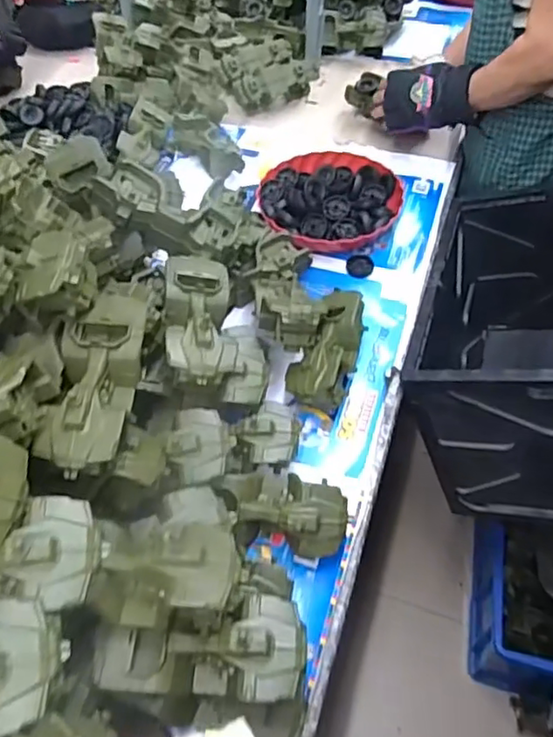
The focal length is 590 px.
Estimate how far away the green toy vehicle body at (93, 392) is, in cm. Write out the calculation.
Edges: (120, 283), (69, 477)
Actual span ≈ 19.1 cm
Span in the image = √((120 − 69)² + (477 − 283)²) = 201 px
Depth = focal length × actual span ÷ span in the image = 590 × 19.1 ÷ 201 = 56.1 cm
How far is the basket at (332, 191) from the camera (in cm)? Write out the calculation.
Edges: (256, 203), (402, 203)
Actual span ≈ 25.3 cm
Span in the image = 402 − 256 = 146 px
Depth = focal length × actual span ÷ span in the image = 590 × 25.3 ÷ 146 = 102.2 cm
